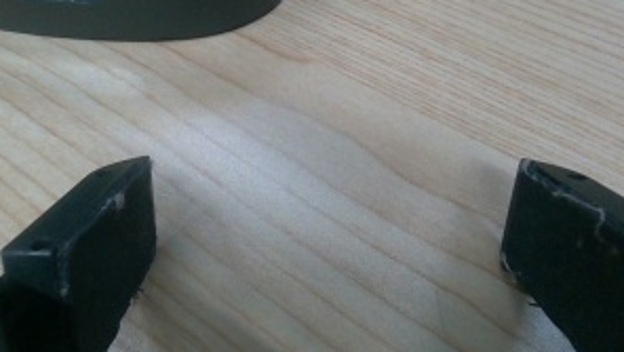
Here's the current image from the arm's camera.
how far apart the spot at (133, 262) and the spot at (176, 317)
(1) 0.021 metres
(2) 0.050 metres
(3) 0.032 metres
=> 1
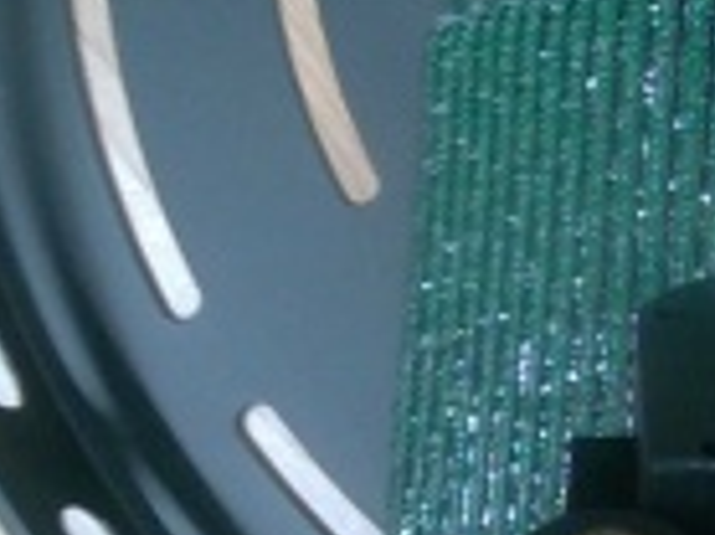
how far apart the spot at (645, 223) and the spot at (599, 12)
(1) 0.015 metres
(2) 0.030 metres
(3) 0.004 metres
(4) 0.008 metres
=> 2
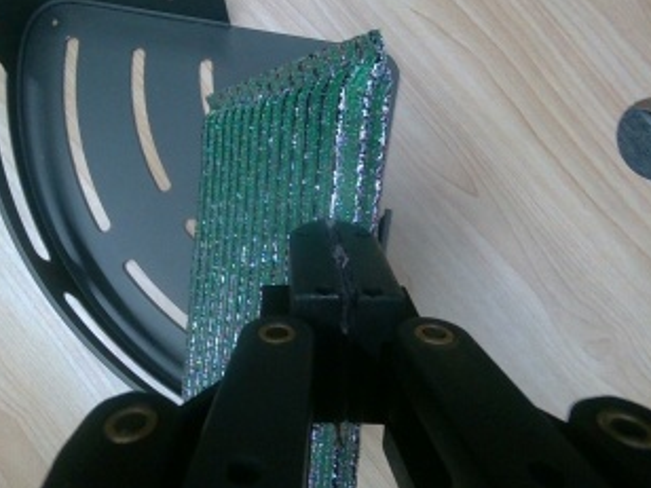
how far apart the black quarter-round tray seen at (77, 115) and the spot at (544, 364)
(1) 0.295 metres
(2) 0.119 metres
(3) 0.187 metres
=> 1
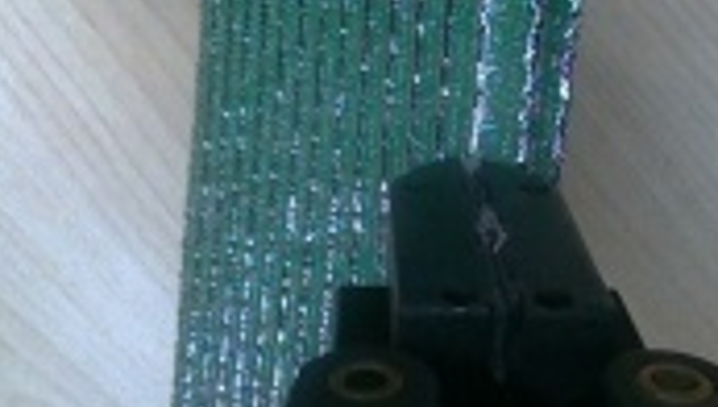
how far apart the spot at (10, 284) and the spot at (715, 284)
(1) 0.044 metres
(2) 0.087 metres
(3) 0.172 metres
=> 3
